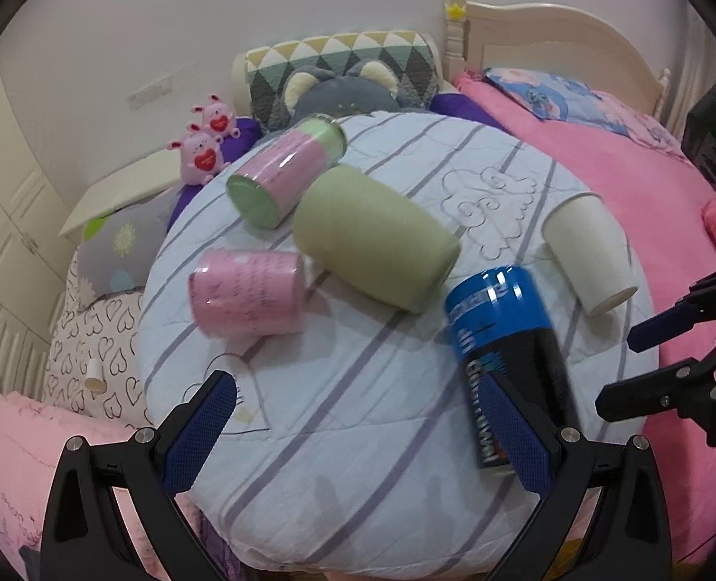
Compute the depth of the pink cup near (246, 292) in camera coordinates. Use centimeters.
About 17.0 cm from the camera.

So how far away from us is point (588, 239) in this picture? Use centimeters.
That's 17.4 cm.

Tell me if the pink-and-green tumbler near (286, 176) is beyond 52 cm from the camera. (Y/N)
N

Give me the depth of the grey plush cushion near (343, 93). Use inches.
The camera is 29.3 in from the grey plush cushion near (343, 93).

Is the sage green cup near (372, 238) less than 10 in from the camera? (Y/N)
Y

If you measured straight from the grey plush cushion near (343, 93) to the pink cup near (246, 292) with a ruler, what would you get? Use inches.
They're about 32.7 in apart.

